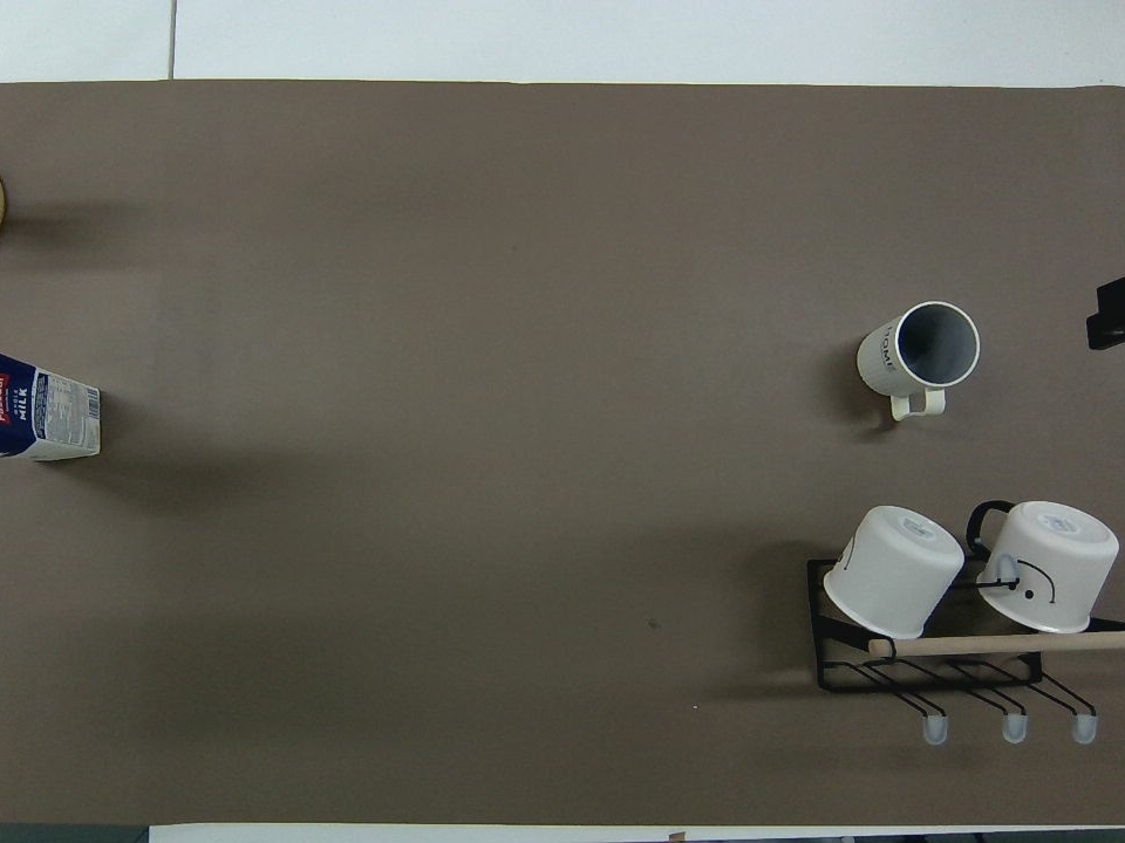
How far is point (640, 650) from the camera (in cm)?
83.4
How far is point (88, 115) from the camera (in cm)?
89.1
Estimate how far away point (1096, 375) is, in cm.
85.5
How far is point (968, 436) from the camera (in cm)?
85.1
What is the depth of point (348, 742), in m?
0.817
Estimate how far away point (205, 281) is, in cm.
87.5
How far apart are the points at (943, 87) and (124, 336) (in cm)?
94.5
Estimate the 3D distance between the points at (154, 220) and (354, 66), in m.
0.282
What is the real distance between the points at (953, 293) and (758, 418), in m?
0.257
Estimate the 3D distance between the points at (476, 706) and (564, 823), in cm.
14.5
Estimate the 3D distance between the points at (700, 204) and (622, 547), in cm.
38.5
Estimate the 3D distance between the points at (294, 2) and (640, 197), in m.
0.452
